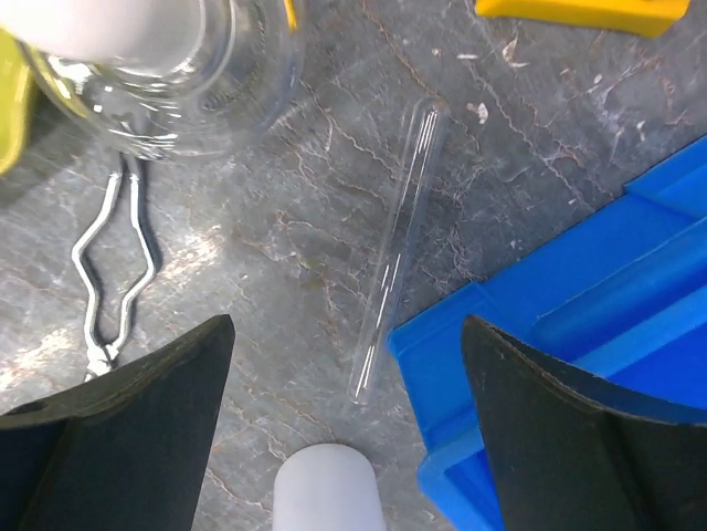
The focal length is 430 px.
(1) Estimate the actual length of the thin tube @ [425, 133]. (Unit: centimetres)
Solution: About 15.9cm.
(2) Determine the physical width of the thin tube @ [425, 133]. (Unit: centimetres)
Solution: About 1.5cm.
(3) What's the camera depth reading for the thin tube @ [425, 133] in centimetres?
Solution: About 18.2cm.
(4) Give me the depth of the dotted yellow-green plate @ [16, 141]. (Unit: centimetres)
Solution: About 14.3cm.
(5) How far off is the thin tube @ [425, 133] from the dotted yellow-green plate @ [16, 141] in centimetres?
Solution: About 15.0cm.
